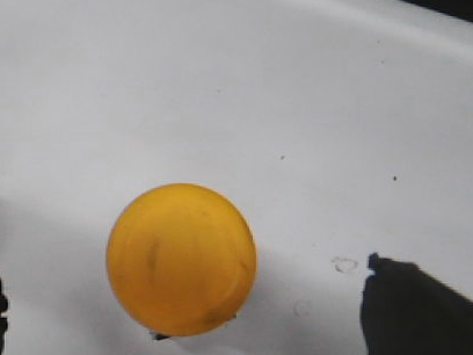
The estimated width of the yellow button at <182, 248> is 1.5 inches.
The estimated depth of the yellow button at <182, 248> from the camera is 5.6 inches.
